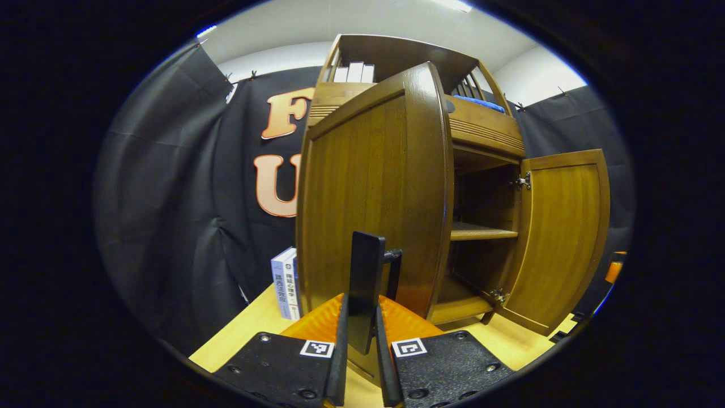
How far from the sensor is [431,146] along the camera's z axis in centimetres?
12.8

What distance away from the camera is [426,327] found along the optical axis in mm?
78

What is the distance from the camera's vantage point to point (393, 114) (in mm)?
164

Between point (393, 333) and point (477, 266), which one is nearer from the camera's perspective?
point (393, 333)

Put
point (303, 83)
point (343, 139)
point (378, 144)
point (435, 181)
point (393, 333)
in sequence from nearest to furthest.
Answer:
point (393, 333) → point (435, 181) → point (378, 144) → point (343, 139) → point (303, 83)

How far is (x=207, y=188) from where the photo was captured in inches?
24.13

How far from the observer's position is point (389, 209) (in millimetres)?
165

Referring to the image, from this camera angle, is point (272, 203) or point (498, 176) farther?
point (272, 203)

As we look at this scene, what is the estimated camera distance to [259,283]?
2.732 feet

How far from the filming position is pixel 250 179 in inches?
29.15

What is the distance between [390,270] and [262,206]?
773 millimetres

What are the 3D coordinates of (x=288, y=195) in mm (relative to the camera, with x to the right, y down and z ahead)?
(-314, -54, 734)

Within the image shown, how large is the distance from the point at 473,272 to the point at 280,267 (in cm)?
65.0

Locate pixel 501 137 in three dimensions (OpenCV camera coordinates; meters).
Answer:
(0.349, -0.196, 0.318)

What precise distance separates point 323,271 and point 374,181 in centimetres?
18.2

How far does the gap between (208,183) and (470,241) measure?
1.170 meters

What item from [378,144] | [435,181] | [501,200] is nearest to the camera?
[435,181]

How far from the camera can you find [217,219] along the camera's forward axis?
66.7 centimetres

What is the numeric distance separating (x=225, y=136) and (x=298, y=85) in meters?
0.484

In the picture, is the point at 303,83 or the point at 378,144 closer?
the point at 378,144

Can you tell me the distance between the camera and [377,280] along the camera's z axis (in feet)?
0.357

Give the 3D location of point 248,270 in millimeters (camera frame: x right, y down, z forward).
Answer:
(-619, 393, 801)

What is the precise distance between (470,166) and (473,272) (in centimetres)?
43.2
